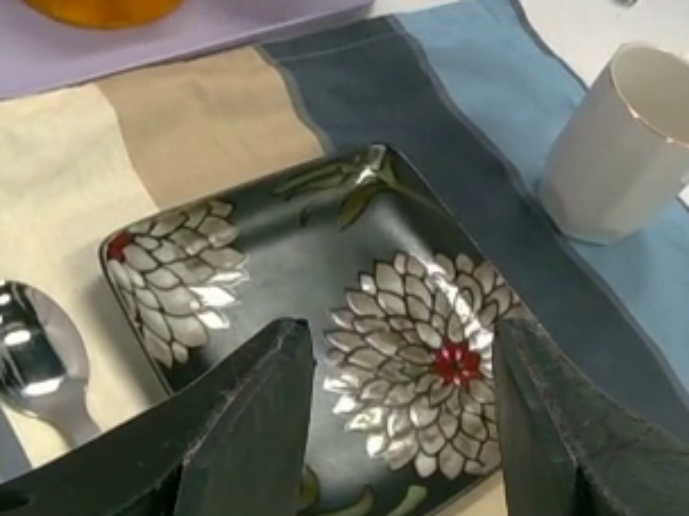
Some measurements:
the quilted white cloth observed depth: Not in view.
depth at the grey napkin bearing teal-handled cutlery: No grey napkin bearing teal-handled cutlery in this image.
